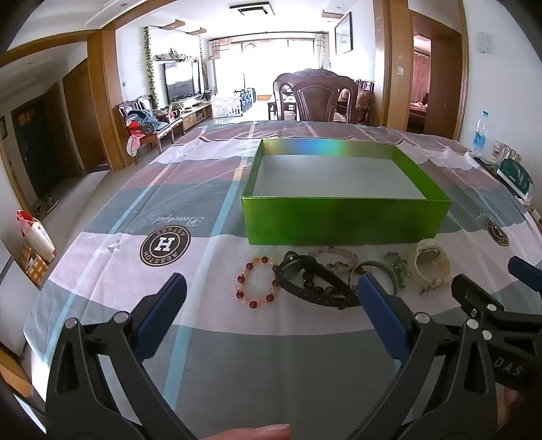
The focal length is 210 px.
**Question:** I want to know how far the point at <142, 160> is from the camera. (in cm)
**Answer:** ~269.8 centimeters

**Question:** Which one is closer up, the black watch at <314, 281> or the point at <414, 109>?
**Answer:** The black watch at <314, 281>

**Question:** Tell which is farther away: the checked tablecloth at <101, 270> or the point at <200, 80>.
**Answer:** The point at <200, 80>

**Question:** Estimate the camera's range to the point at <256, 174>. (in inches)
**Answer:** ~12.4 inches

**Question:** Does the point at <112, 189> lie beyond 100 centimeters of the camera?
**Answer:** Yep

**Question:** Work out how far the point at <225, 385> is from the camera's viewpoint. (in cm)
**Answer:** ~13.1 centimeters

